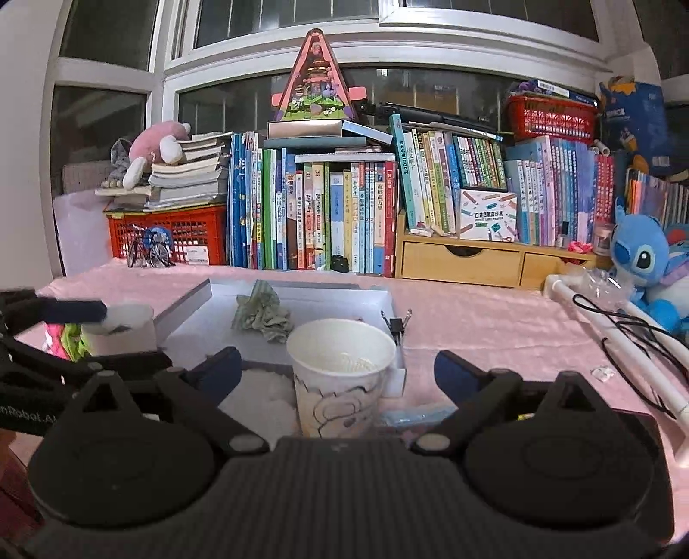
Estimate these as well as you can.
**Could you estimate how far the surface at <407, 523> is from the camera?**
36 mm.

**Is the camera more than 300 mm away from the pink tablecloth seen at <473, 318>?**
Yep.

